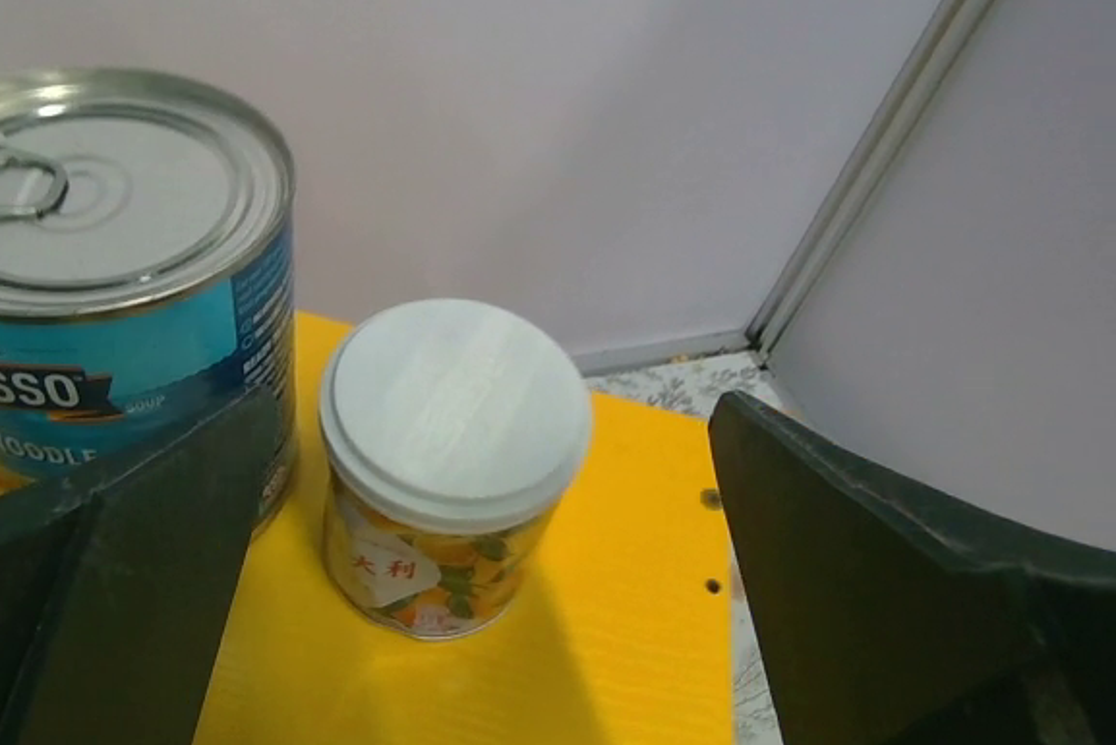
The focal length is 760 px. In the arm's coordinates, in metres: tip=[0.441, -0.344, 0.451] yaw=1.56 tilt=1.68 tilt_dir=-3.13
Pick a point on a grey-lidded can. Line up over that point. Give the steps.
Grey-lidded can: at (88, 229)
Going straight down, the gripper lands at: (462, 475)
Error right in the image ≈ -0.084 m
Error up in the image ≈ 0.027 m
Image right, in the arm's axes = (cos(yaw), sin(yaw)) = (cos(1.56), sin(1.56)) = (0.011, 1.000)
Image up, in the arm's axes = (-sin(yaw), cos(yaw)) = (-1.000, 0.011)
Move = error right × image right + error up × image up = -0.084 × (0.011, 1.000) + 0.027 × (-1.000, 0.011) = (-0.028, -0.084) m
Target = tip + move = (0.441, -0.344) + (-0.028, -0.084) = (0.413, -0.428) m
Length of the move = √((-0.028)² + (-0.084)²) = 0.089 m
Lined up already (within 0.02 m)? 0.089 ≥ 0.02, so no
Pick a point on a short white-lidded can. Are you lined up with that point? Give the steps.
Short white-lidded can: at (453, 409)
Going straight down, the gripper lands at: (462, 475)
Error right in the image ≈ -0.003 m
Error up in the image ≈ 0.017 m
Image right, in the arm's axes = (cos(yaw), sin(yaw)) = (cos(1.56), sin(1.56)) = (0.011, 1.000)
Image up, in the arm's axes = (-sin(yaw), cos(yaw)) = (-1.000, 0.011)
Move = error right × image right + error up × image up = -0.003 × (0.011, 1.000) + 0.017 × (-1.000, 0.011) = (-0.017, -0.003) m
Target = tip + move = (0.441, -0.344) + (-0.017, -0.003) = (0.424, -0.347) m
Length of the move = √((-0.017)² + (-0.003)²) = 0.017 m
Lined up (within 0.02 m)? 0.017 < 0.02, so yes
